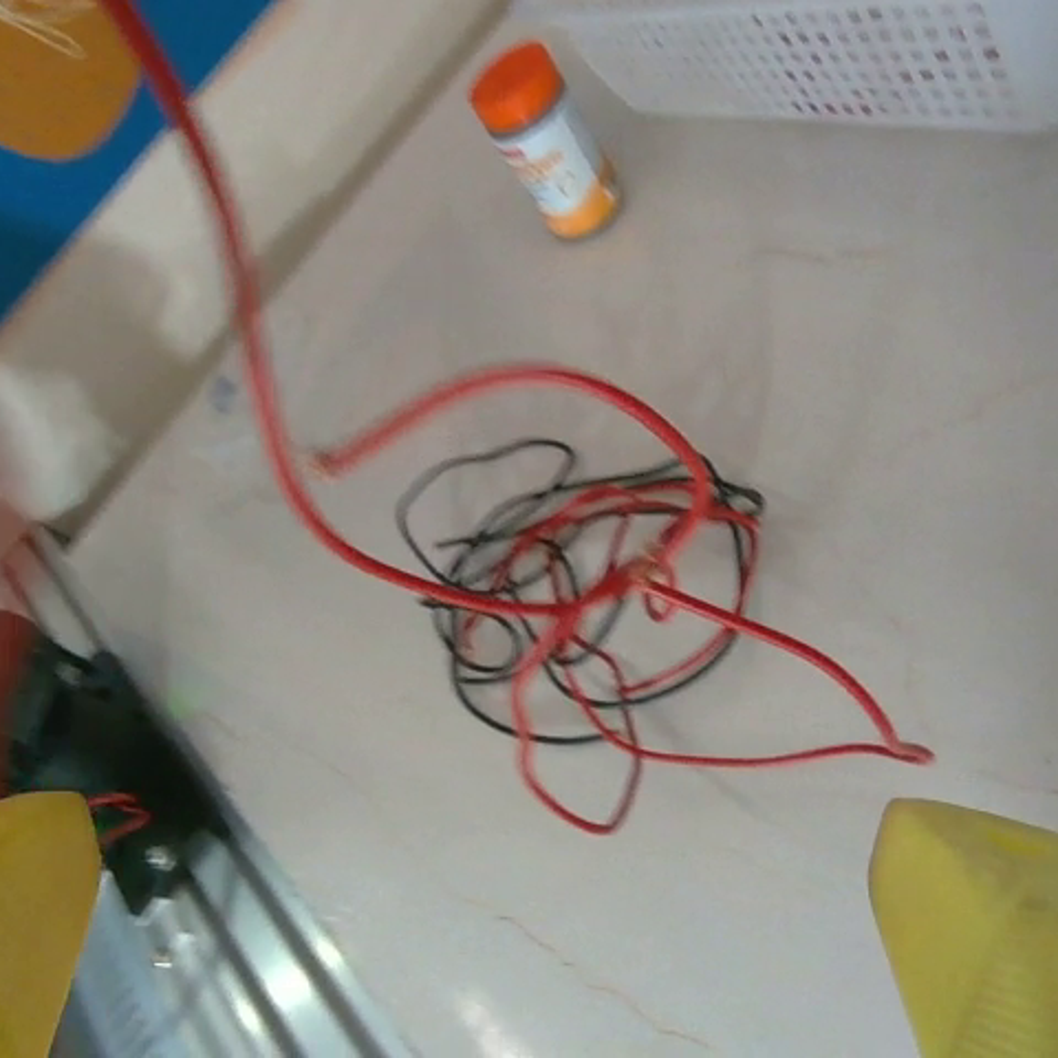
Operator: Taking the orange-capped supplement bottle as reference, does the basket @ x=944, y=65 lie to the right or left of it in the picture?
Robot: Right.
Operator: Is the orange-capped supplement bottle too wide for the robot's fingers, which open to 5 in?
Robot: No.
